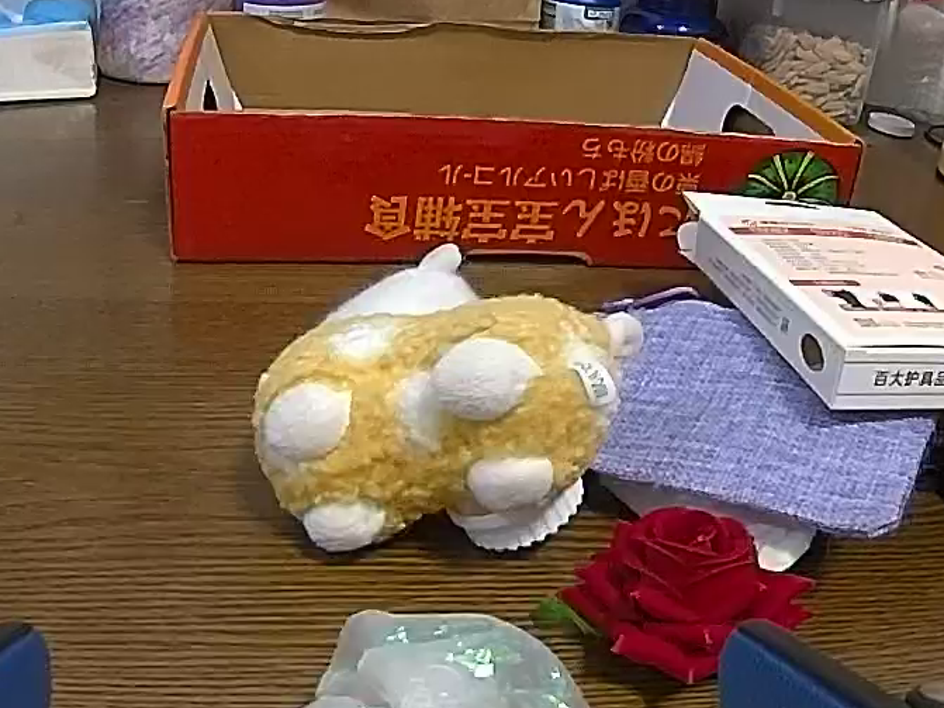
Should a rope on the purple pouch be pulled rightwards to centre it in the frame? no
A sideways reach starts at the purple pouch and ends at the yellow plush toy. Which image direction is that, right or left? left
